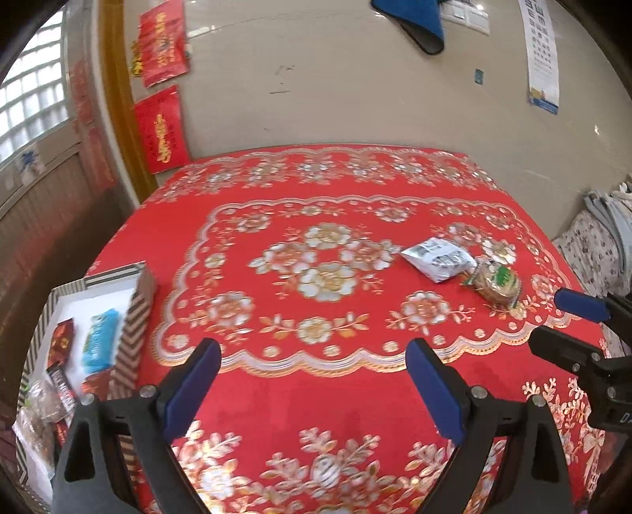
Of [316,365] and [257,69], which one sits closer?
[316,365]

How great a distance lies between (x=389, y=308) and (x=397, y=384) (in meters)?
0.077

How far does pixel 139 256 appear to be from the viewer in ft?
0.995

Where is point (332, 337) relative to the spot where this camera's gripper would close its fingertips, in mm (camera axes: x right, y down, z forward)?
(18, 22, 77)

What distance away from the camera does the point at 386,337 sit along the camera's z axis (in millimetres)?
203

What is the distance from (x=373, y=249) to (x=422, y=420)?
0.648 feet

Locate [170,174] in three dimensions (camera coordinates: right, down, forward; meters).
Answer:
(-0.463, -0.319, 0.647)

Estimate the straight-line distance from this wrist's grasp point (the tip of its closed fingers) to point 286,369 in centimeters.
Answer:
7.6

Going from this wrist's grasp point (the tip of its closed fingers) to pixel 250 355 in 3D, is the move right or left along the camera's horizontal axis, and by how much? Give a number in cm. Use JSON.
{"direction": "left", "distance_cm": 5.4}

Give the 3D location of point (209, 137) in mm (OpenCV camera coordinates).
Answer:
(-294, -387, 576)

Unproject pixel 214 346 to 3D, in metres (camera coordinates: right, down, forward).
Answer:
(-0.046, 0.035, 0.104)

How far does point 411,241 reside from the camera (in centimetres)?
29.2

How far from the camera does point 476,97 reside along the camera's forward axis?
442 millimetres

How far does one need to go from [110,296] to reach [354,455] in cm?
33.7

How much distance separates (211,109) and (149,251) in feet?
1.531

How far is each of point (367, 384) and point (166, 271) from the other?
0.890 ft

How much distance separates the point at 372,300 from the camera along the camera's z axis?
9.17 inches

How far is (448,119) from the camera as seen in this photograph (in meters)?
0.512

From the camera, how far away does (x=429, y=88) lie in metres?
0.457

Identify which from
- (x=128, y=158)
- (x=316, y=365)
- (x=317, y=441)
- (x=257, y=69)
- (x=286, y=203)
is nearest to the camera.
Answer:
(x=317, y=441)

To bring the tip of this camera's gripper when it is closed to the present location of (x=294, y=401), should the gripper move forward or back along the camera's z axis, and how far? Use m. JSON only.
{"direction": "forward", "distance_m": 0.038}

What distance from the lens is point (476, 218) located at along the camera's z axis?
1.070ft

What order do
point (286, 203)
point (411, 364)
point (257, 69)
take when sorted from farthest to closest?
point (257, 69) → point (286, 203) → point (411, 364)

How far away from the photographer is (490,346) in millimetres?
181

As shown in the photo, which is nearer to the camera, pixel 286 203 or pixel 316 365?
pixel 316 365

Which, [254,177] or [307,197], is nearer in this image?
[307,197]

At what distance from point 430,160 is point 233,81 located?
54.9cm
